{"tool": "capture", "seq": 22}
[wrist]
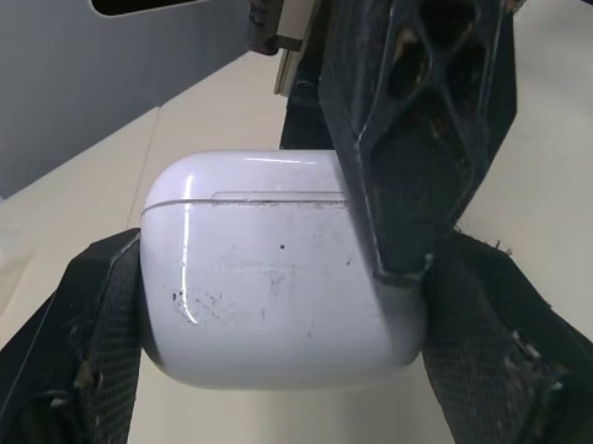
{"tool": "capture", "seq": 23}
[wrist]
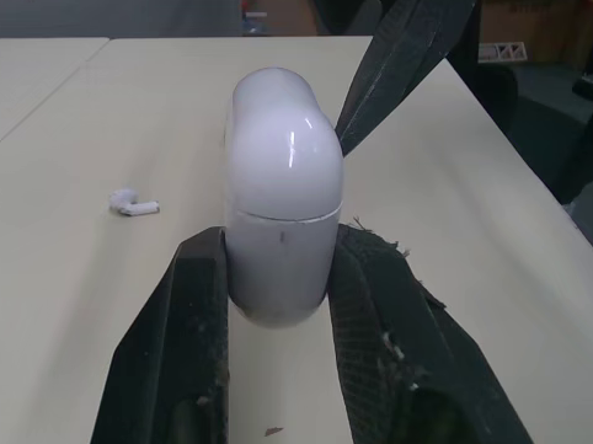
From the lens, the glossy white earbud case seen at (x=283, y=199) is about 3.0in away.
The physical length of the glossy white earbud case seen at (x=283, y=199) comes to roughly 1.9in.
